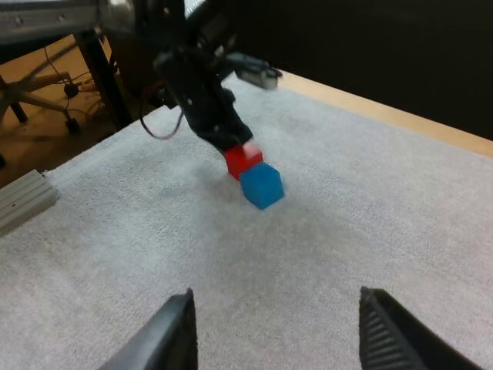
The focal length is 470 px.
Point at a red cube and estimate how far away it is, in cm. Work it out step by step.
Location: (242, 158)
Edges: (234, 148), (250, 168)
Size in the image = √((250 - 234)² + (168 - 148)²) = 26 px
Physical size ≈ 3.5 cm
Distance = focal length × physical size / size in the image = 470 × 3.5 / 26 = 63.3 cm
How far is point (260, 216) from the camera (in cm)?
60.3
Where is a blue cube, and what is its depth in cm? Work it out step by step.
Location: (263, 189)
Edges: (252, 168), (273, 203)
Size in the image = √((273 - 252)² + (203 - 168)²) = 41 px
Physical size ≈ 5.3 cm
Distance = focal length × physical size / size in the image = 470 × 5.3 / 41 = 60.8 cm
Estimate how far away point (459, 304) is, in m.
0.469
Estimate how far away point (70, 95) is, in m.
2.738
